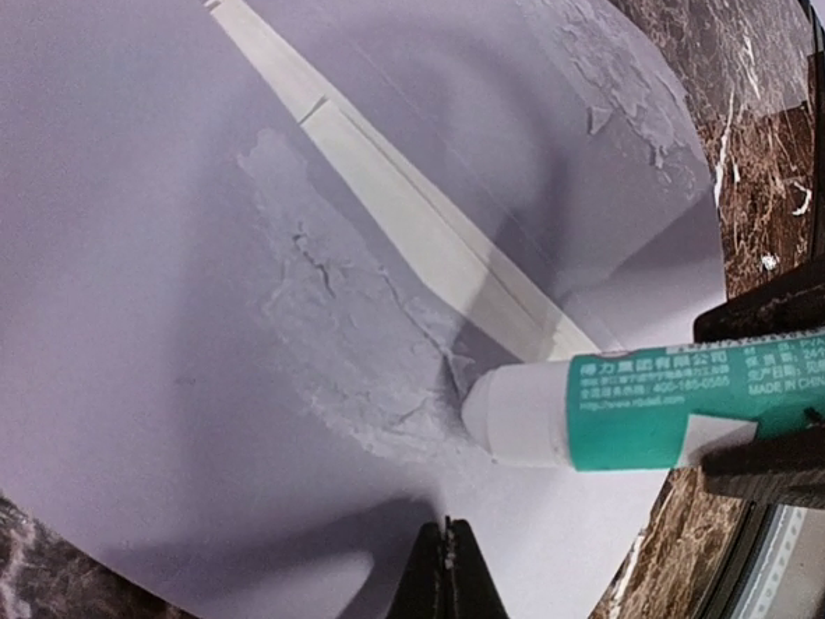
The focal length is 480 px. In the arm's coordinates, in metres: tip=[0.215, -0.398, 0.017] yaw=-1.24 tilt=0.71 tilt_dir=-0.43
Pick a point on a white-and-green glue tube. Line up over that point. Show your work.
White-and-green glue tube: pixel (649, 408)
Spot straight below the gripper: (419, 521)
Error right in the image ≈ 0.017 m
Error up in the image ≈ 0.032 m
Image right, in the arm's axes = (cos(yaw), sin(yaw)) = (cos(-1.24), sin(-1.24)) = (0.325, -0.946)
Image up, in the arm's axes = (-sin(yaw), cos(yaw)) = (0.946, 0.325)
Move = error right × image right + error up × image up = 0.017 × (0.325, -0.946) + 0.032 × (0.946, 0.325) = (0.036, -0.006) m
Target = tip + move = (0.215, -0.398) + (0.036, -0.006) = (0.251, -0.404) m
Distance to move = √(0.036² + (-0.006)²) = 0.036 m
Lined up before the move (within 0.02 m)? 0.036 ≥ 0.02, so no
